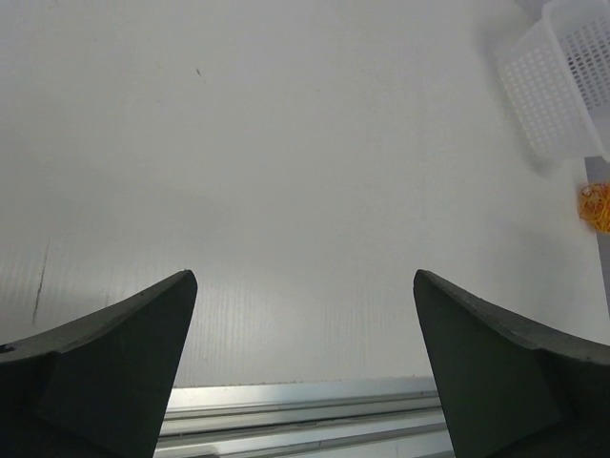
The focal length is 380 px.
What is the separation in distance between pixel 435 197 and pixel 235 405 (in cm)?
33.9

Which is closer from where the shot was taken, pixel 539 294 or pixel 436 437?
pixel 436 437

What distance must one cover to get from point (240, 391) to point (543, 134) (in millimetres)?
632

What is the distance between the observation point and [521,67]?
0.60 m

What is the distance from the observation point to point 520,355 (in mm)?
75

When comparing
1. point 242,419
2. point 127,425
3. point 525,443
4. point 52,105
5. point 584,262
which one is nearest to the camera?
point 525,443

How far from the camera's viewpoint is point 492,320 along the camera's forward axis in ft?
0.30

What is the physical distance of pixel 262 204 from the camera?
1.117 feet

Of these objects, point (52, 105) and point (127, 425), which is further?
point (52, 105)

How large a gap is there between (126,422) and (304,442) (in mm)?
265

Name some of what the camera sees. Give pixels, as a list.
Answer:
- white mesh basket [558,105]

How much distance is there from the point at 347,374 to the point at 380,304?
0.265 feet

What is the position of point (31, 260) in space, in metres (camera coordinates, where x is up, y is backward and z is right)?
(-0.016, -0.242, -0.180)

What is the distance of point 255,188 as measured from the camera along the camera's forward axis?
1.115ft

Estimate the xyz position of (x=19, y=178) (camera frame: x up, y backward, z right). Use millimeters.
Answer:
(37, -246, -191)

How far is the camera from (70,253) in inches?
9.99

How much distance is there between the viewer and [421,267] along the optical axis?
1.439ft

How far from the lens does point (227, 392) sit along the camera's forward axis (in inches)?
11.56
